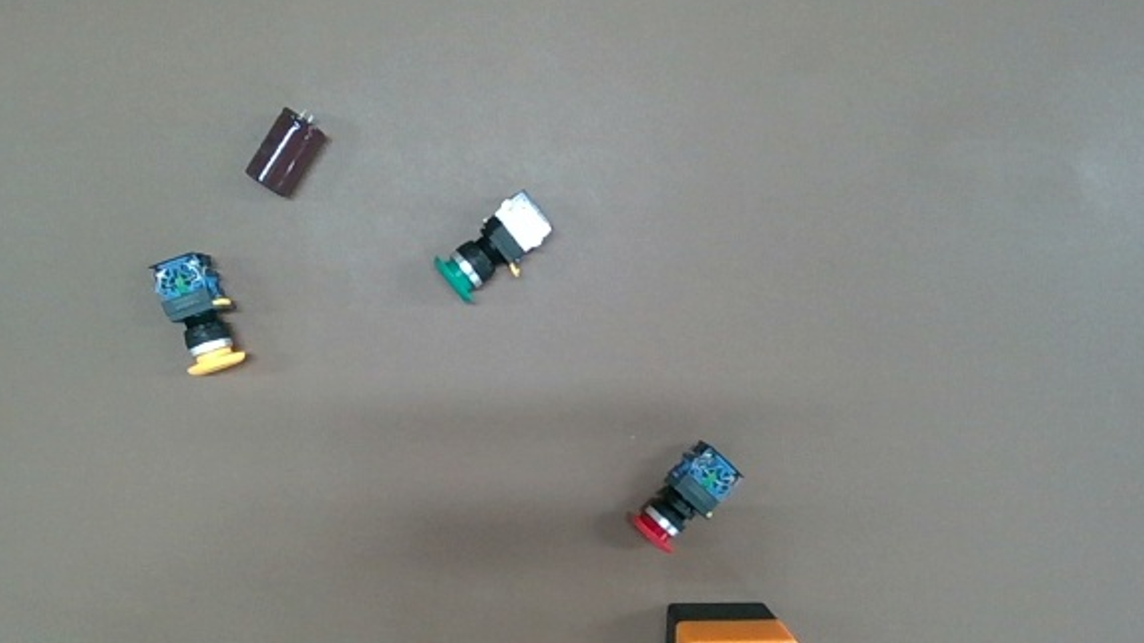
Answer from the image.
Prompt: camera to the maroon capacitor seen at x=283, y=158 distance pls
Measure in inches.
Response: 19.8

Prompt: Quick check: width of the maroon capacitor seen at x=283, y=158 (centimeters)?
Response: 3.2

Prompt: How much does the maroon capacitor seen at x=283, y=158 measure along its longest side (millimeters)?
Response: 55

